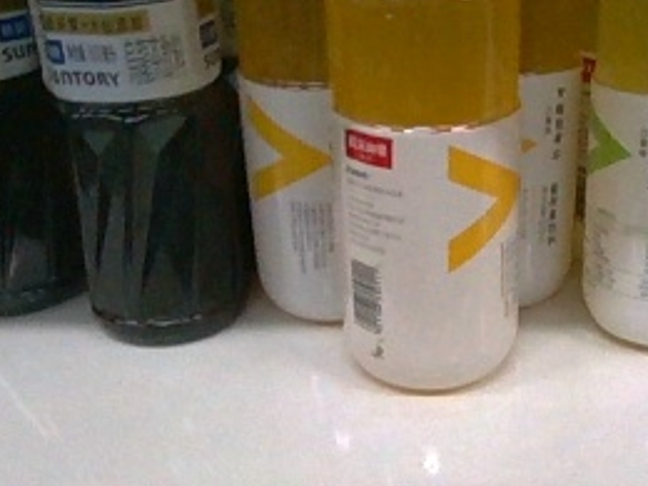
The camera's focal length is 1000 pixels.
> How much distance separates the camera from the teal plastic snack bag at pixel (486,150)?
No teal plastic snack bag in view, so I can't say.
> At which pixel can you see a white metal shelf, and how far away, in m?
(487,452), 0.321m
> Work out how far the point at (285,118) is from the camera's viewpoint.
0.370m
